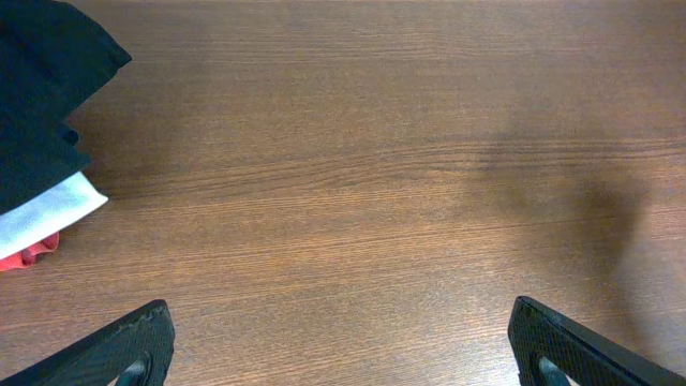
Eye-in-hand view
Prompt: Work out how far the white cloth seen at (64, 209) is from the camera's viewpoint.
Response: Looks like 307 mm.

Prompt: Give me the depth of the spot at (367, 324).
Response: I'd estimate 324 mm.

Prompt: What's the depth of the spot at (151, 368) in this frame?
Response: 85 mm or so.

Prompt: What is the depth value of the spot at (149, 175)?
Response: It's about 353 mm away.

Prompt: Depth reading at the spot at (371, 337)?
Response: It's about 320 mm away.

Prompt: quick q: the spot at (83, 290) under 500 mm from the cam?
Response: Yes

